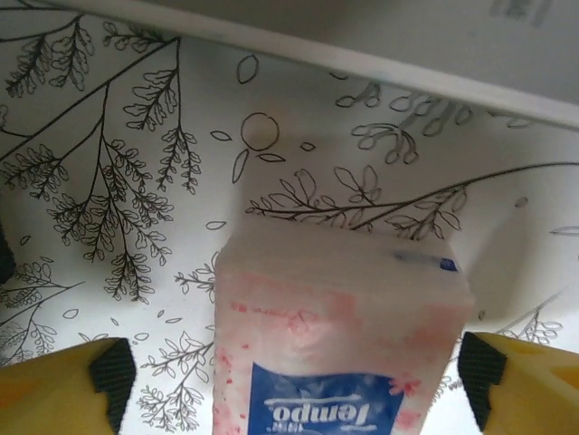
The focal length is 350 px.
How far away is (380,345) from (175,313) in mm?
65

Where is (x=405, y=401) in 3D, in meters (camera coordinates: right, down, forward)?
(0.025, 0.041, 0.078)

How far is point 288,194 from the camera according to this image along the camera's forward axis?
3.49 inches

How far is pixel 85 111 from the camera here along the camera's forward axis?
85 mm

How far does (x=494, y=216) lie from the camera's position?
0.09 meters

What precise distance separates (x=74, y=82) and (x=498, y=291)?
0.12 meters

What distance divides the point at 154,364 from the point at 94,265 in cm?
4.0

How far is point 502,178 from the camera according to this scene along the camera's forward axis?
8.2 cm

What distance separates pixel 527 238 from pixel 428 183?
3.0 cm

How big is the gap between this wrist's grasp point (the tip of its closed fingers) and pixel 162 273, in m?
0.04

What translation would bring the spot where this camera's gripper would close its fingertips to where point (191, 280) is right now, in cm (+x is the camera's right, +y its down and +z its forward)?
(-3.0, -1.7, 0.9)

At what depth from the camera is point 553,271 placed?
91 mm

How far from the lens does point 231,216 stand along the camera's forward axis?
9.3cm

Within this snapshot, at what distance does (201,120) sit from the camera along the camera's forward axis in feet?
0.27

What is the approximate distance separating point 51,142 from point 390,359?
0.316 feet

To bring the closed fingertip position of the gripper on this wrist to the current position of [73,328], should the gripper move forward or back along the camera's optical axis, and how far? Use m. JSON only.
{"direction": "forward", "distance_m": 0.022}

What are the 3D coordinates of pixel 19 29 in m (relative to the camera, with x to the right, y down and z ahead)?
(-0.061, -0.042, 0.078)

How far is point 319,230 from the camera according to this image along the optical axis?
0.292ft

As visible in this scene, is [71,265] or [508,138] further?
[71,265]

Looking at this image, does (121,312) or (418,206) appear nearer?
(418,206)

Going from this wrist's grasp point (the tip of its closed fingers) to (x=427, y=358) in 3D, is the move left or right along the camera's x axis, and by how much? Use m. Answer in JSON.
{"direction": "right", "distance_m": 0.027}

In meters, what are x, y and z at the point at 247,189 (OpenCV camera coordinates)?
(-0.011, -0.007, 0.089)

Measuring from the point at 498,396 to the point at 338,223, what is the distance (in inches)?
2.10

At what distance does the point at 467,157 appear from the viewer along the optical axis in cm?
8.1

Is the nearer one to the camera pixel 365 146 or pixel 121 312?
pixel 365 146
